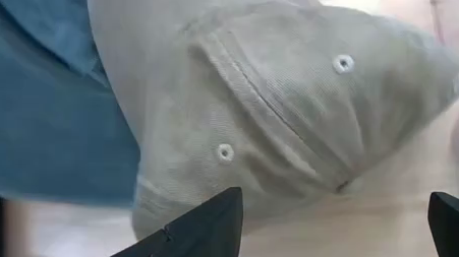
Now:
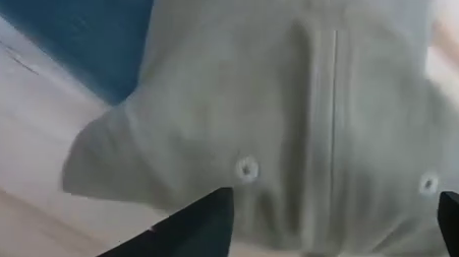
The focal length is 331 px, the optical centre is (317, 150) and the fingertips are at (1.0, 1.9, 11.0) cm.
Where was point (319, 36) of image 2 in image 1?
[206, 43]
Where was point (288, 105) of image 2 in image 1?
[215, 91]
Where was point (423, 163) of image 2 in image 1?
[327, 52]
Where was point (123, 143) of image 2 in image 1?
[153, 200]
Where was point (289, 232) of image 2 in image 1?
[286, 170]
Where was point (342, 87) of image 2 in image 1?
[238, 54]
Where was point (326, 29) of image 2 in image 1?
[208, 37]
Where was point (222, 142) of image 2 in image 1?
[198, 149]
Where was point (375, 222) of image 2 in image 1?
[335, 119]
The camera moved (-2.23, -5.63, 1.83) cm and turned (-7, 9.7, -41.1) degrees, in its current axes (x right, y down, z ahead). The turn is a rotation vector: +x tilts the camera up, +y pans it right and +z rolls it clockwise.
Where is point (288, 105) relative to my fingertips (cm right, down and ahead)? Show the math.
Same point in image 1: (215, 91)
Lens distortion: small
Corrected for the turn = (215, 91) rotated by (7, -9.7, 41.1) degrees = (236, -32)
Shift in y = -32 − 105 = -137 px
Pixels from centre = -32 − 150 = -182 px
Depth = (focal length × move down − pixels from centre × move ahead) / shift = (331 × (-5.63) − (-182) × 1.83) / (-137) = (-1863.53 − (-333.06)) / (-137) = -1530.47 / (-137) = 11.2 cm
Right of the camera = (x − centre x) × depth / focal length = (288 − 317) × 11.2 / 331 = -1.0 cm
Down from the camera = (y − centre y) × depth / focal length = (105 − 150) × 11.2 / 331 = -1.5 cm
Offset = (right, down, depth) − fingertips = (-1.0, -1.5, 11.2) − (1.0, 1.9, 11.0) = (-2.0, -3.4, 0.2) cm
Between the fingers? no
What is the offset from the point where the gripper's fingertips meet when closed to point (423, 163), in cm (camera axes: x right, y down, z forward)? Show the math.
Same point in image 1: (327, 52)
Lens distortion: small
Corrected for the turn = (327, 52) rotated by (7, -9.7, 41.1) degrees = (353, 23)
Shift in y = 23 − 163 = -140 px
Pixels from centre = 23 − 150 = -127 px
Depth = (focal length × move down − pixels from centre × move ahead) / shift = (331 × (-5.63) − (-127) × 1.83) / (-140) = (-1863.53 − (-232.41)) / (-140) = -1631.12 / (-140) = 11.7 cm
Right of the camera = (x − centre x) × depth / focal length = (423 − 317) × 11.7 / 331 = 3.7 cm
Down from the camera = (y − centre y) × depth / focal length = (163 − 150) × 11.7 / 331 = 0.5 cm
Offset = (right, down, depth) − fingertips = (3.7, 0.5, 11.7) − (1.0, 1.9, 11.0) = (2.7, -1.4, 0.7) cm
Between the fingers? maybe
